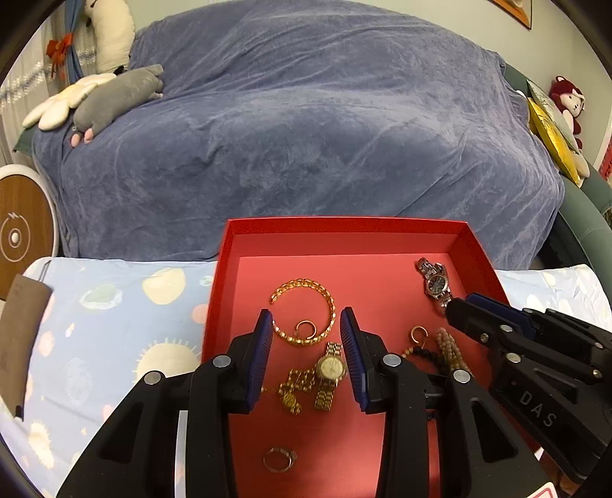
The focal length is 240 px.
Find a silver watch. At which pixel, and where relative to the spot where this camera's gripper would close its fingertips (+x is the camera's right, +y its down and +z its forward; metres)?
(434,284), offset (0.124, -0.009, 0.076)

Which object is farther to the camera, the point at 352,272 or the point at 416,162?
the point at 416,162

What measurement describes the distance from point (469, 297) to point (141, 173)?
0.760 metres

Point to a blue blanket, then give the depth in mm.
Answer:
(306, 115), 512 mm

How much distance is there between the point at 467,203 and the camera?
0.597m

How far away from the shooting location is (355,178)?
569 mm

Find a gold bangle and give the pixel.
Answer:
(329,303)

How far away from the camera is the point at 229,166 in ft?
1.801

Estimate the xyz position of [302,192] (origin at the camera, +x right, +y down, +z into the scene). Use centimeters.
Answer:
(-1.3, -16.7, 59.6)

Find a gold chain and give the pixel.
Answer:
(297, 385)

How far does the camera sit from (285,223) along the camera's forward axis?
201mm

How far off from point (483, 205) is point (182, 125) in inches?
36.34

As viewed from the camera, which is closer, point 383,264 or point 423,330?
point 423,330

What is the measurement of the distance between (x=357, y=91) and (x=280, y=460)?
2.969 feet

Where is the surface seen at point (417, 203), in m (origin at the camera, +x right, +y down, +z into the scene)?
(0.309, -0.150, 0.604)

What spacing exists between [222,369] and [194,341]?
0.124m

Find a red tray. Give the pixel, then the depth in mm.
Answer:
[474, 245], 196 mm

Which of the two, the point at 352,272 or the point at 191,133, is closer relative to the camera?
the point at 352,272

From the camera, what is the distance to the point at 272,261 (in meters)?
0.226

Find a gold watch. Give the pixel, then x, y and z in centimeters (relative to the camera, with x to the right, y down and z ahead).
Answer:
[330, 366], at (1.6, 7.7, 15.6)

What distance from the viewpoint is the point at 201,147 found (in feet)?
1.697

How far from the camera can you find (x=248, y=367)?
2.99 inches

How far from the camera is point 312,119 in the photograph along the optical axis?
0.510m
